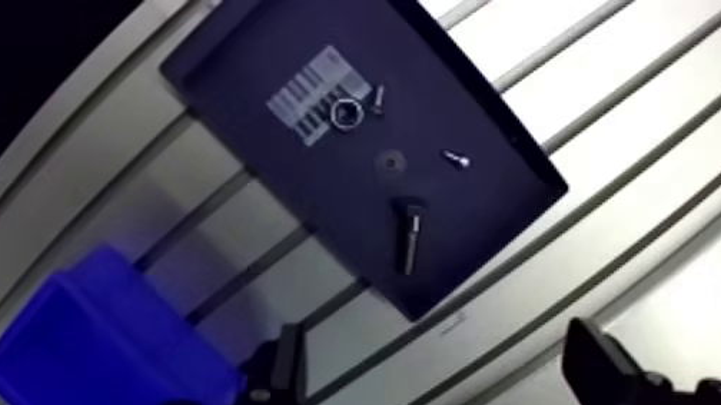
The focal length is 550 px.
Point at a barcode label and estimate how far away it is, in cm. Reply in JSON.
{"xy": [326, 80], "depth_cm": 29.8}
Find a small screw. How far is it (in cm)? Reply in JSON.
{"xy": [459, 160], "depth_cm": 31.1}
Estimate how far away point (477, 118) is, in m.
0.307
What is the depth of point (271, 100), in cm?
30.1
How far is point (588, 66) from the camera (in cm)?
30.0
